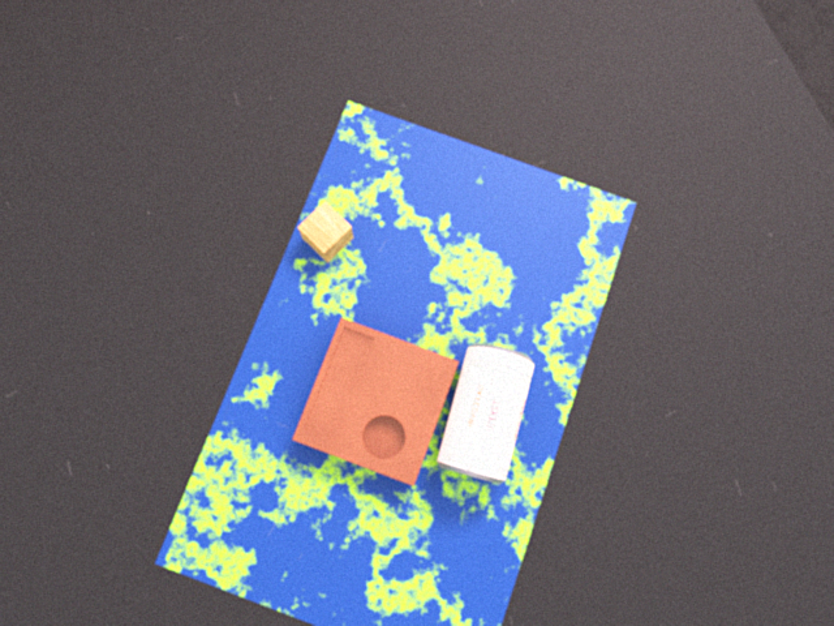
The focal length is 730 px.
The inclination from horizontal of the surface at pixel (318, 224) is 0 degrees.
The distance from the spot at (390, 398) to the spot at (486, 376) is 10 centimetres.
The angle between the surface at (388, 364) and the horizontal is 0 degrees.
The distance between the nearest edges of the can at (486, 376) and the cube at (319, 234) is 17 centimetres.
